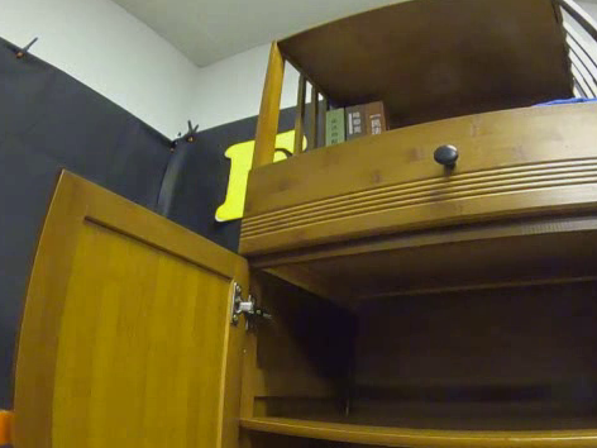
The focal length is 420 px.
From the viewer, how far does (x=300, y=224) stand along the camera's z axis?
48.6 centimetres

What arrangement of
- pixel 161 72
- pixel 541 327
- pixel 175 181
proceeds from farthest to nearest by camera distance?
pixel 161 72, pixel 175 181, pixel 541 327

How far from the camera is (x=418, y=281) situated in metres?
0.603

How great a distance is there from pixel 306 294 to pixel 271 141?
0.953 feet

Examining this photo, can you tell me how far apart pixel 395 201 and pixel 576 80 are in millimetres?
633

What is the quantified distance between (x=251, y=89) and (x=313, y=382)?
1.616m

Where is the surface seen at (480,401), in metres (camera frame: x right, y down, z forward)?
(0.325, 0.335, 0.594)

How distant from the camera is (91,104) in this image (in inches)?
41.26

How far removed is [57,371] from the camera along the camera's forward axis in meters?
0.254

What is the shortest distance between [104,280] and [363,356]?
58.0 centimetres

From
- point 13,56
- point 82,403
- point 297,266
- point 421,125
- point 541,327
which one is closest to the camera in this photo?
point 82,403

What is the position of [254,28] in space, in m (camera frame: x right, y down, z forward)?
(-0.216, -1.200, 1.928)

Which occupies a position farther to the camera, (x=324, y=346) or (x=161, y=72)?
(x=161, y=72)

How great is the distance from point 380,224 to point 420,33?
554mm

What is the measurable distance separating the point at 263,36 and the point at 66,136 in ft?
4.620

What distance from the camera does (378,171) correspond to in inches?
18.26

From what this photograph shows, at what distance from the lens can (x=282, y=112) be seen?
1251mm

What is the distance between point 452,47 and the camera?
0.730m

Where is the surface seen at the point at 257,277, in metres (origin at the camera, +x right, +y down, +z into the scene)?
(-0.055, 0.081, 0.538)

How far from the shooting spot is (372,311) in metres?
0.788

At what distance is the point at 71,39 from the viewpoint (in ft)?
4.547

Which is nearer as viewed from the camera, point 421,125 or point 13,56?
point 421,125

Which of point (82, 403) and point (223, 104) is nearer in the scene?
point (82, 403)
